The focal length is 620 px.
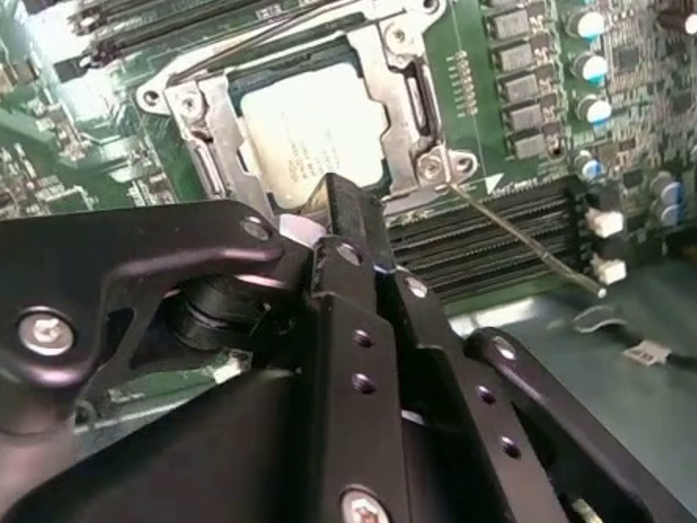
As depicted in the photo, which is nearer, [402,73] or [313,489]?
[313,489]

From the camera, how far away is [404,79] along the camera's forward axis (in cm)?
20.2

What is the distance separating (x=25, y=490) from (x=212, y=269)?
4.9 centimetres

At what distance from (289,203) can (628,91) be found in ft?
0.403

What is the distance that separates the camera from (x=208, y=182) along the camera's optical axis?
215 mm

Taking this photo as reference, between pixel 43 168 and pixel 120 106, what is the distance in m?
0.038

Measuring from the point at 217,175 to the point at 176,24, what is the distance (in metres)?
0.051

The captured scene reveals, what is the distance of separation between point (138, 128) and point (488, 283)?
14.5 centimetres

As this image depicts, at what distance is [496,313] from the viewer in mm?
259

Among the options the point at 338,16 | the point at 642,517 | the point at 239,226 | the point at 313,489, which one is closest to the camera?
the point at 313,489

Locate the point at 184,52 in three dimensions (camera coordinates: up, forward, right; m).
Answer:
(0.068, 0.196, -0.053)

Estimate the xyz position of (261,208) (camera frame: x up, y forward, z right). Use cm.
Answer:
(1.9, 22.0, -3.1)

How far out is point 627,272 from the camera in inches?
10.05

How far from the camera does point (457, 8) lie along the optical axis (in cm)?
19.9

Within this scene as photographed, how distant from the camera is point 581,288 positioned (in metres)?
0.254

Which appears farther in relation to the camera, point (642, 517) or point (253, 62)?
point (253, 62)

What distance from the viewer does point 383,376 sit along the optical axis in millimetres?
88

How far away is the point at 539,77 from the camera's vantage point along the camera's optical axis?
0.212 meters

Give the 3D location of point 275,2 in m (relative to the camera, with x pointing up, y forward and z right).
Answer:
(0.081, 0.191, -0.023)

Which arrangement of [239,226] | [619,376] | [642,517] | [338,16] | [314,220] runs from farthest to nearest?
[619,376]
[338,16]
[314,220]
[239,226]
[642,517]

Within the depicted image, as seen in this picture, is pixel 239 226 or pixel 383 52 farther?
pixel 383 52

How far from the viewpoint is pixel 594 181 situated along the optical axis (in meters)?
0.231

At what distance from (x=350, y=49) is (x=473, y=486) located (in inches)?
6.04
